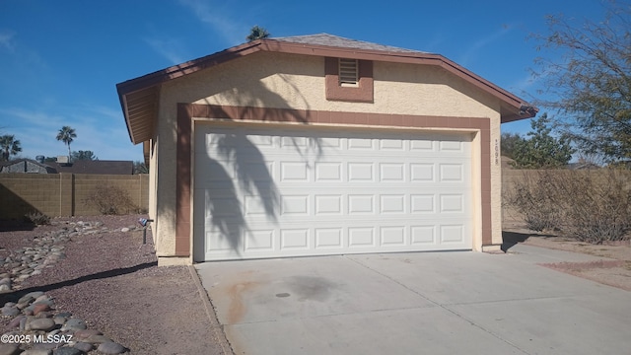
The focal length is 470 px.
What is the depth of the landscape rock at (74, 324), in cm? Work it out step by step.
Endpoints: (62, 326), (87, 326)
True span ≈ 26.5 cm
Span in the image = 87 − 62 = 25 px
Distance from the camera = focal length × true span / span in the image = 470 × 26.5 / 25 = 498.2 cm
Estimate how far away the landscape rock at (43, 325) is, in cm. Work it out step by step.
Endpoints: (27, 325), (56, 325)
True span ≈ 30.1 cm
Span in the image = 56 − 27 = 29 px
Distance from the camera = focal length × true span / span in the image = 470 × 30.1 / 29 = 487.8 cm
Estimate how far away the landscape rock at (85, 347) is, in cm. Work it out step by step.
Endpoints: (74, 343), (92, 349)
True span ≈ 18.6 cm
Span in the image = √((92 − 74)² + (349 − 343)²) = 19 px
Distance from the camera = focal length × true span / span in the image = 470 × 18.6 / 19 = 460.1 cm
